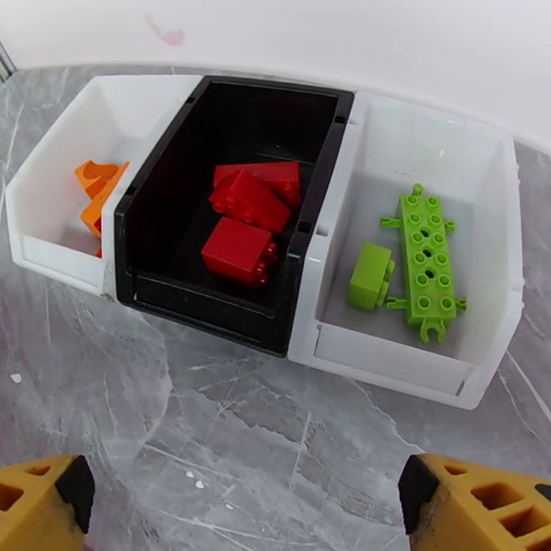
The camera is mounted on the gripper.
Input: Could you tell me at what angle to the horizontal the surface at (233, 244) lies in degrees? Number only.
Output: 1
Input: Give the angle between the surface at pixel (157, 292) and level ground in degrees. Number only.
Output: 50
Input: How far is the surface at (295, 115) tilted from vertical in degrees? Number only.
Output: 3
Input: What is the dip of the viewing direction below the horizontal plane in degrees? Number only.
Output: 62
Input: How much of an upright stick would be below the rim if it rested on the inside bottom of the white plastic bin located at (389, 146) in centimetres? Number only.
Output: 8
